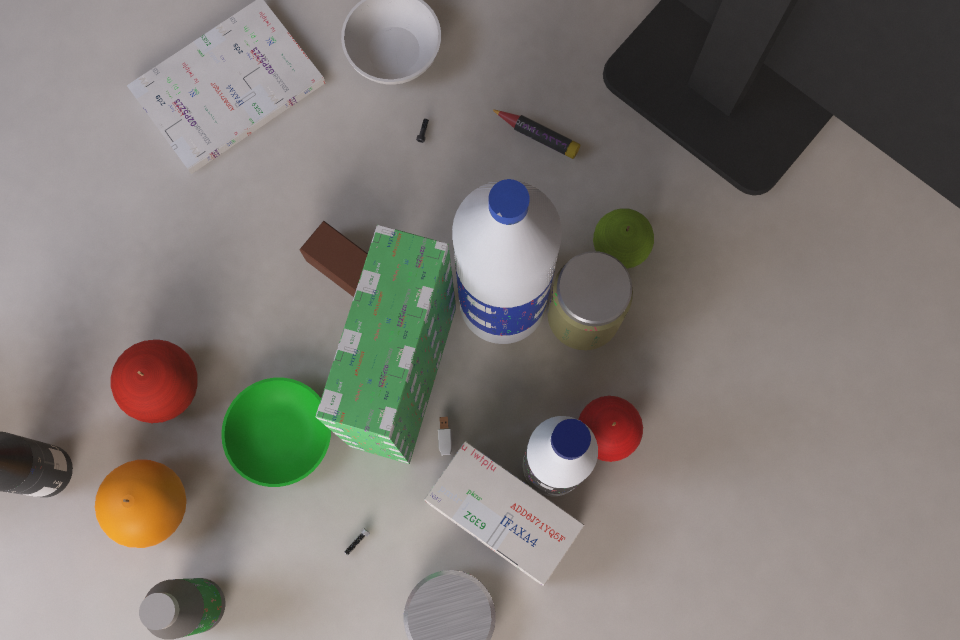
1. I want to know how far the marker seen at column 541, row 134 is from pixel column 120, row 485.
The distance from the marker seen at column 541, row 134 to pixel column 120, row 485 is 537 mm.
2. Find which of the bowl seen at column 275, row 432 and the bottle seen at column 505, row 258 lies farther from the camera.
Seen from the camera, of the bowl seen at column 275, row 432 and the bottle seen at column 505, row 258 the further one is the bowl.
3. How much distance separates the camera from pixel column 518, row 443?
Pixel column 518, row 443 is at a depth of 1043 mm.
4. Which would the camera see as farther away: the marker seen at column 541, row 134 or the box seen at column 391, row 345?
In terms of distance to the camera, between the marker seen at column 541, row 134 and the box seen at column 391, row 345 the larger belongs to the marker.
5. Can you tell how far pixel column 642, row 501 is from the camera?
Looking through the camera, pixel column 642, row 501 is about 1030 mm away.
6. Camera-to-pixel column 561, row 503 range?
The estimated depth of pixel column 561, row 503 from the camera is 1030 mm.
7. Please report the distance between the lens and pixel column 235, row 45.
Pixel column 235, row 45 appears at a camera distance of 1126 mm.
